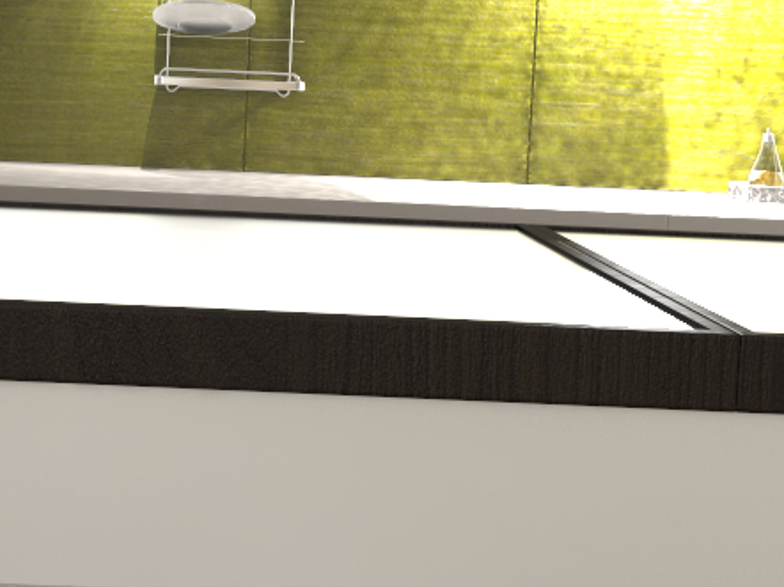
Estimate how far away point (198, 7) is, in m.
2.755
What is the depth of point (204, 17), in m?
2.753
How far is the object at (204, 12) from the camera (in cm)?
278.0
